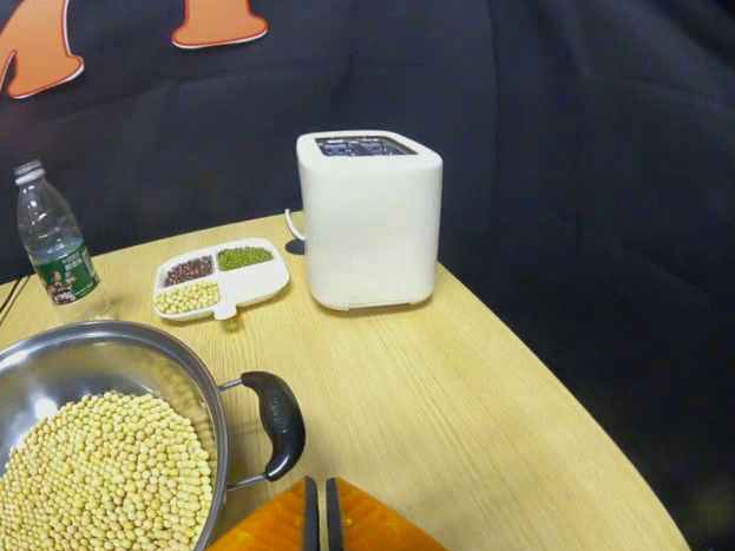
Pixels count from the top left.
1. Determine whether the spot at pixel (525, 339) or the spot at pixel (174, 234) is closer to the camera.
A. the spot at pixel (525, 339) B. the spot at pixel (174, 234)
B
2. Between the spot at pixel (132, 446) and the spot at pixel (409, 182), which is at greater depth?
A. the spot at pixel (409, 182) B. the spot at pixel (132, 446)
A
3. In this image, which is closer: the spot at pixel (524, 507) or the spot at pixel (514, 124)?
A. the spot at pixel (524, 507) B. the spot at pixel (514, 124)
A
